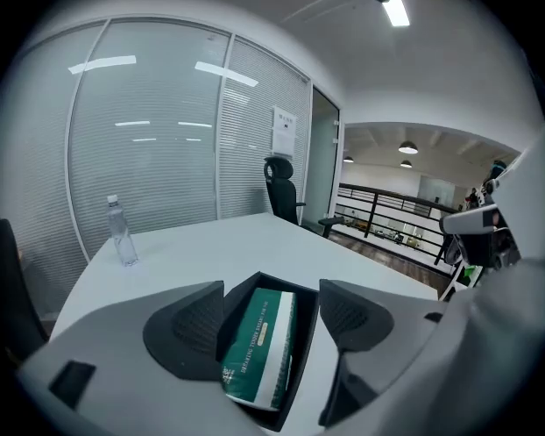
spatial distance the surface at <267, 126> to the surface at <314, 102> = 118.9 centimetres
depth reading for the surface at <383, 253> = 178.3 centimetres
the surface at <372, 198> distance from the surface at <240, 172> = 233.9 centimetres
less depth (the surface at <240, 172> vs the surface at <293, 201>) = The surface at <293, 201>
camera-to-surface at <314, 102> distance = 155.0 centimetres
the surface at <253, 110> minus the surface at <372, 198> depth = -112.2 centimetres
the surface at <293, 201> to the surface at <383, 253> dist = 208.2 centimetres
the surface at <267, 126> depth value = 108.9 centimetres
